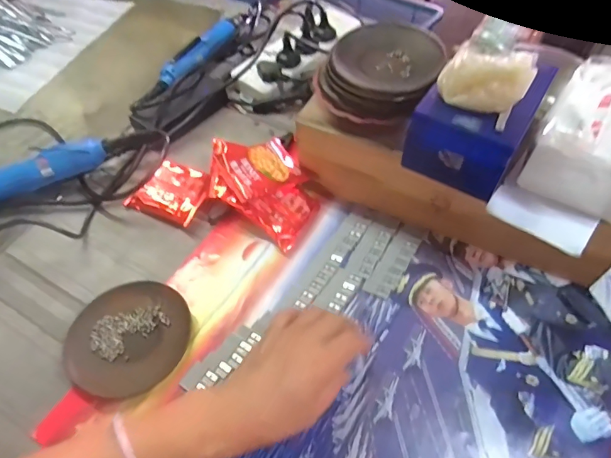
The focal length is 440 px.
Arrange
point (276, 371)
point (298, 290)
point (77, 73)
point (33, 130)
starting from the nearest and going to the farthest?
point (276, 371) → point (298, 290) → point (33, 130) → point (77, 73)

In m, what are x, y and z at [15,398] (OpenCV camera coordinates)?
(-0.265, 0.155, 0.403)

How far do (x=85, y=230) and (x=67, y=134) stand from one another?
0.652ft

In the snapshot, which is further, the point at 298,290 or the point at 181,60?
the point at 181,60

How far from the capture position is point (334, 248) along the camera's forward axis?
0.497 meters

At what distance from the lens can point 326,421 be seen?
390 millimetres

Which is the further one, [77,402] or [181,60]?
[181,60]

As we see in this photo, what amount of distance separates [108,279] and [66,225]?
93mm

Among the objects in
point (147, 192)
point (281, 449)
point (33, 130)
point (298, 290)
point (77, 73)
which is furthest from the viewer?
point (77, 73)

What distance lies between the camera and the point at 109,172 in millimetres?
589

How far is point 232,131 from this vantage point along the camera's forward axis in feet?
2.065

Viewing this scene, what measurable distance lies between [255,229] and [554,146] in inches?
12.32

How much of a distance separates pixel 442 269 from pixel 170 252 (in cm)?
30.5

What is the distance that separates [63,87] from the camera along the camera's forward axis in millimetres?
695

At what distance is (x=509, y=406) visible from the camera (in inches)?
15.58

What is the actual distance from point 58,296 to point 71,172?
0.530 ft

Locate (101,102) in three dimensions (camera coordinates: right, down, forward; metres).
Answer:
(-0.312, -0.193, 0.674)

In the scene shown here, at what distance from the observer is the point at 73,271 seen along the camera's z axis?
1.606 feet

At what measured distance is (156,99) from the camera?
599mm

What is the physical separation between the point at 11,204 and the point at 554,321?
632 millimetres

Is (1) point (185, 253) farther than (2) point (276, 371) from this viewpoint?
Yes

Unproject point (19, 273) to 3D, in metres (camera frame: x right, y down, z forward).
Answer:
(-0.317, 0.049, 0.489)

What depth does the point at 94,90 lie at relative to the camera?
0.684 metres
